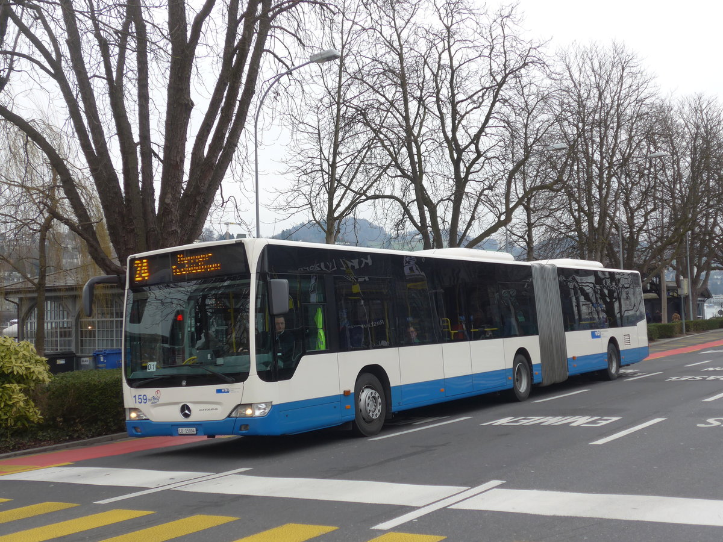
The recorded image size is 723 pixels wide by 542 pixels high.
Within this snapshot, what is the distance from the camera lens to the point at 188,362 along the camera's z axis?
399 inches

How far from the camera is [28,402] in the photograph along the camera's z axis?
40.6ft

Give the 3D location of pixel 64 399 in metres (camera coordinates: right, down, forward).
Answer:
(-5.05, 2.19, 12.68)

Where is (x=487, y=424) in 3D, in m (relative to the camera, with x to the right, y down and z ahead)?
(2.08, 2.53, 12.32)

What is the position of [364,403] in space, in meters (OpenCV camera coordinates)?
(0.04, 2.06, 11.55)

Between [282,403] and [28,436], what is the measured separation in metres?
5.21

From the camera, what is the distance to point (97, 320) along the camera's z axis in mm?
40906

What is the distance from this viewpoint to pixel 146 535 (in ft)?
19.7

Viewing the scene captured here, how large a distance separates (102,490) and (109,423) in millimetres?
5312

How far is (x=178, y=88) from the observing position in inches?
567

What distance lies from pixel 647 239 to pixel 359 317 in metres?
38.5

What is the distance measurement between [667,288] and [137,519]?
226ft

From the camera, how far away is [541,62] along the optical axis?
80.2ft

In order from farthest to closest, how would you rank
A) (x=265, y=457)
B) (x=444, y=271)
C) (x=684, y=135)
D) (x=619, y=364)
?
(x=684, y=135)
(x=619, y=364)
(x=444, y=271)
(x=265, y=457)

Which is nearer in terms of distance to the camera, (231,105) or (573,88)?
(231,105)

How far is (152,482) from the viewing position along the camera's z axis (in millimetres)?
8484

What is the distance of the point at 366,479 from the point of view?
7984 millimetres

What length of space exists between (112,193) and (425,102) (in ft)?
43.2

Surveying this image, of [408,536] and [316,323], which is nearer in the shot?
[408,536]

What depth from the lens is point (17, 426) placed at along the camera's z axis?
12219 millimetres

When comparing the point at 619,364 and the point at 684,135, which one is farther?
the point at 684,135

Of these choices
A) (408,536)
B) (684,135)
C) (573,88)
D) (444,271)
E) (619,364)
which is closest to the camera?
(408,536)

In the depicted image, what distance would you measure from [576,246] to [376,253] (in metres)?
30.4
